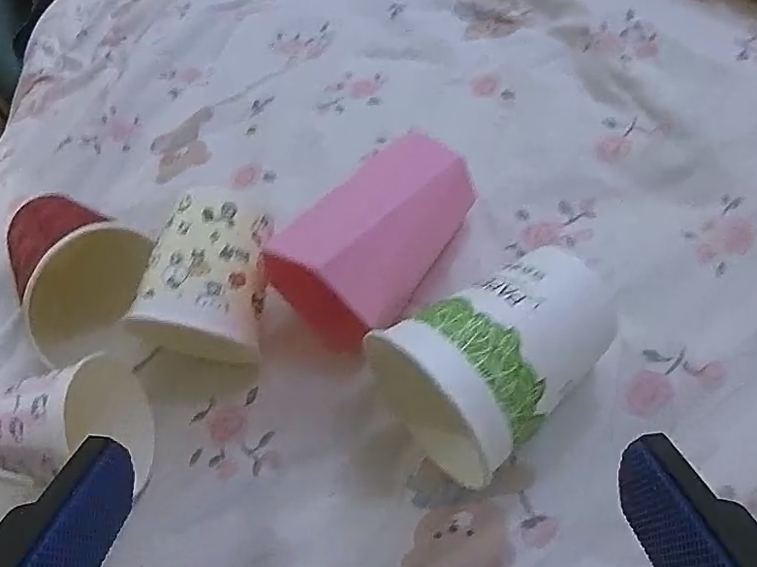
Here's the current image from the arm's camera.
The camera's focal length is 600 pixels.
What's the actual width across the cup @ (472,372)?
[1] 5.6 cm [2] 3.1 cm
1
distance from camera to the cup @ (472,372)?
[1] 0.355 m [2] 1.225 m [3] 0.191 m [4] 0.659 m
3
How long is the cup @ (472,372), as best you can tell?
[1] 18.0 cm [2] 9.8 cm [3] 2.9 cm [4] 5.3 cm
2
